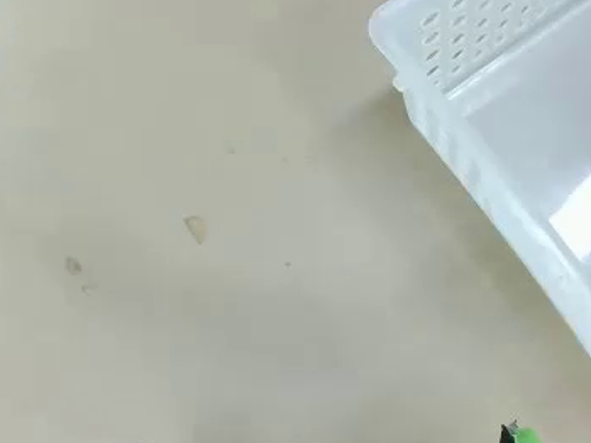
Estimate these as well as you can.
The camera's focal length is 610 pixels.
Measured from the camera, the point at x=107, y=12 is 0.292 metres away.
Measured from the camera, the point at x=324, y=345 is 0.242 metres away.
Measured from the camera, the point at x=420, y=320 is 0.238 metres away.
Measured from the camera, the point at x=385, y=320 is 0.241 metres away.
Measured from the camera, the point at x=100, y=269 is 0.264 metres away.
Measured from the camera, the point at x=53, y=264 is 0.268 metres away.
